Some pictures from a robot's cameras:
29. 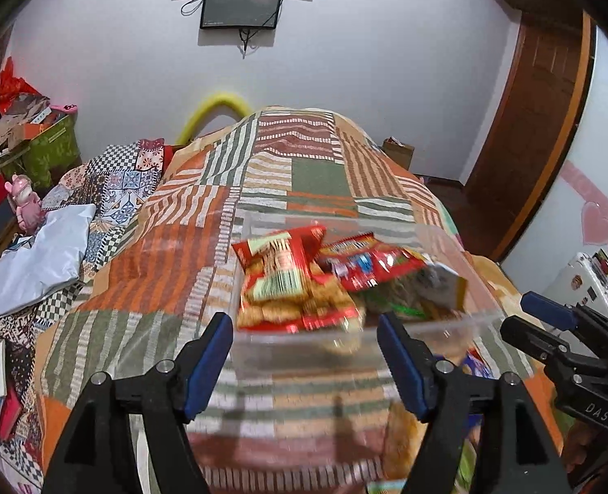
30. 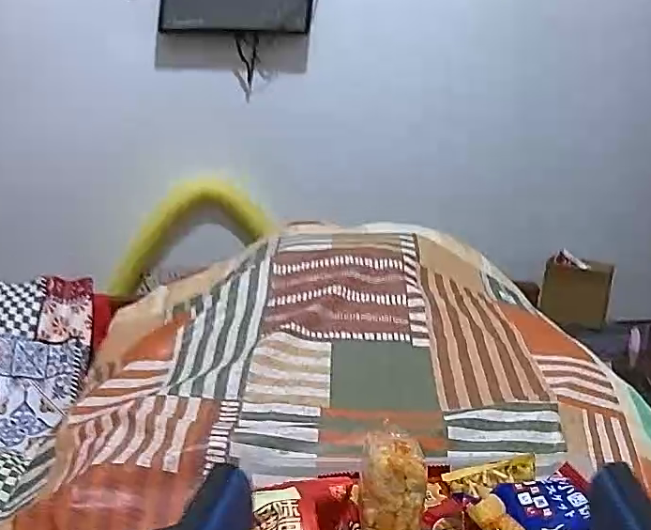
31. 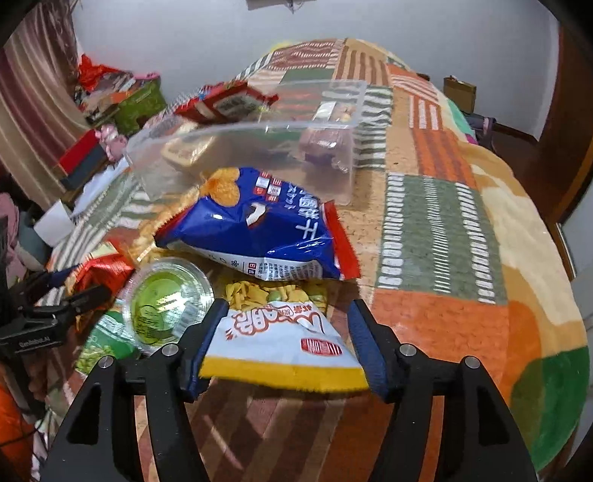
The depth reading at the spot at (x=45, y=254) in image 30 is 1573 mm.
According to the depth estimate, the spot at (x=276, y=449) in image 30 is 476 mm from the camera.
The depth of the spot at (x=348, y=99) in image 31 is 227 mm.
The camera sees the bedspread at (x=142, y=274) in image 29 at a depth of 279 mm.
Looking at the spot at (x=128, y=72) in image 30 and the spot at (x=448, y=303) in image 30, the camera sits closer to the spot at (x=448, y=303) in image 30.
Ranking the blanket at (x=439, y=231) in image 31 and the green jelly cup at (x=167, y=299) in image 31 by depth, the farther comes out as the blanket.
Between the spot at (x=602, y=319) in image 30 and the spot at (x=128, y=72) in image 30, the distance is 1499 mm.
